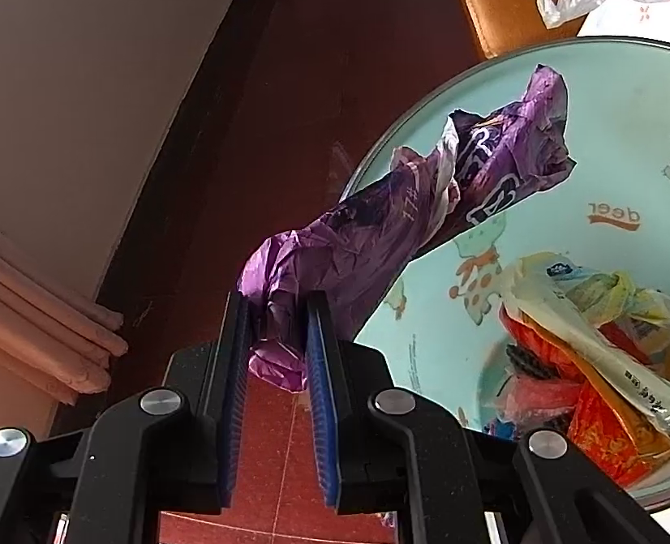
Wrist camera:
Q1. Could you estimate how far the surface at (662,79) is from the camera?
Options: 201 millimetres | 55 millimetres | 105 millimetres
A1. 201 millimetres

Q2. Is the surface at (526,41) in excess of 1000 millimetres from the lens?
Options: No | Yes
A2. No

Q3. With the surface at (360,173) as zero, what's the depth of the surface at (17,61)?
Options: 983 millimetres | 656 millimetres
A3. 656 millimetres

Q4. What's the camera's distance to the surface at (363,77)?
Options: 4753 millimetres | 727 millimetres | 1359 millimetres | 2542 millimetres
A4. 1359 millimetres

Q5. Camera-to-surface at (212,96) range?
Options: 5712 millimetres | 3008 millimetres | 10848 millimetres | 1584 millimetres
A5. 1584 millimetres

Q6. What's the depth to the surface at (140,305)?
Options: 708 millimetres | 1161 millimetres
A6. 1161 millimetres

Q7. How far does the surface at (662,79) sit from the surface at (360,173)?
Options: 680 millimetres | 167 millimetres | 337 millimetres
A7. 167 millimetres

